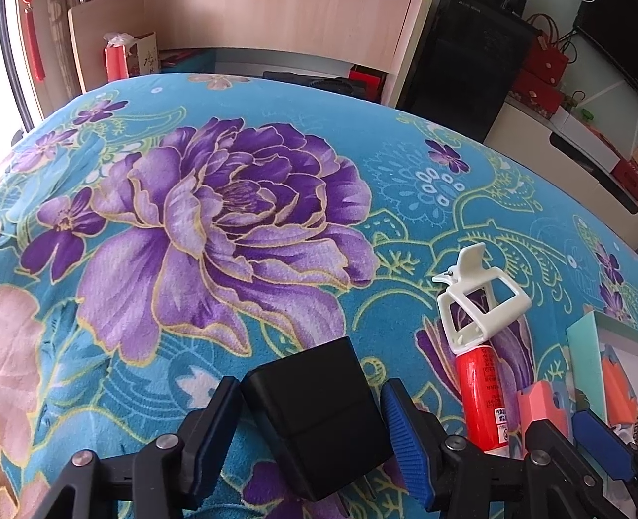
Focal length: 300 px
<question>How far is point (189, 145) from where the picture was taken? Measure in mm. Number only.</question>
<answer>212</answer>
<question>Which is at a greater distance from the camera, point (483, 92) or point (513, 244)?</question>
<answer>point (483, 92)</answer>
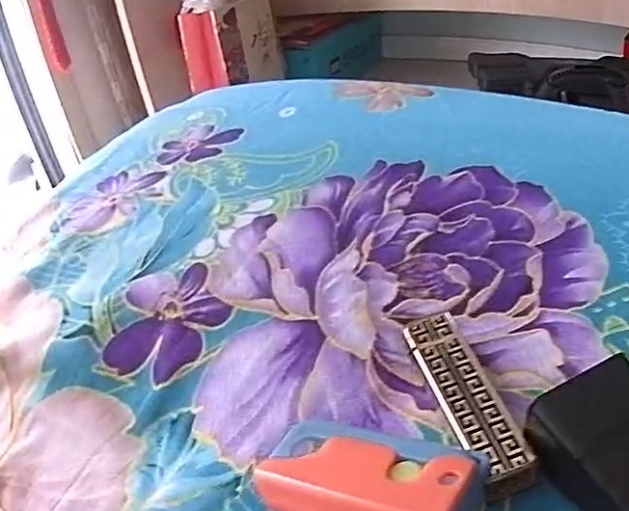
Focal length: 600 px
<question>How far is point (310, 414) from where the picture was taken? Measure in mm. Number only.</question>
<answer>222</answer>
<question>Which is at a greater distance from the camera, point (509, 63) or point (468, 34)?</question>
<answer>point (468, 34)</answer>
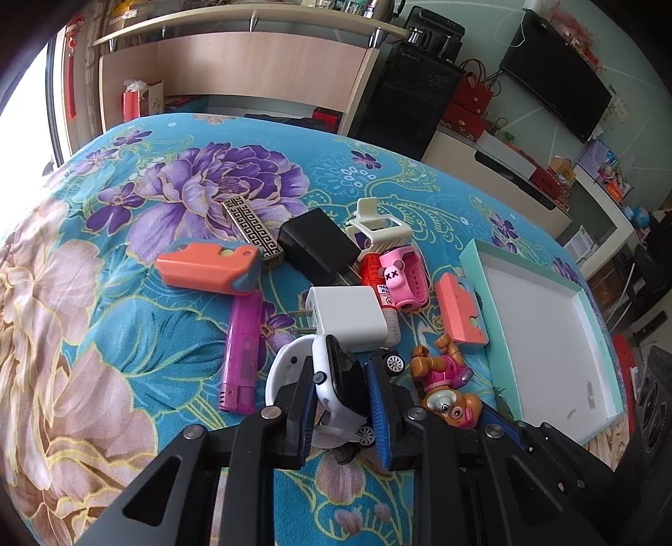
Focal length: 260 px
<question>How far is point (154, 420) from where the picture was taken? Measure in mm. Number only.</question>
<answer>102</answer>
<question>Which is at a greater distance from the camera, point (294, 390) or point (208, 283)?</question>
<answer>point (208, 283)</answer>
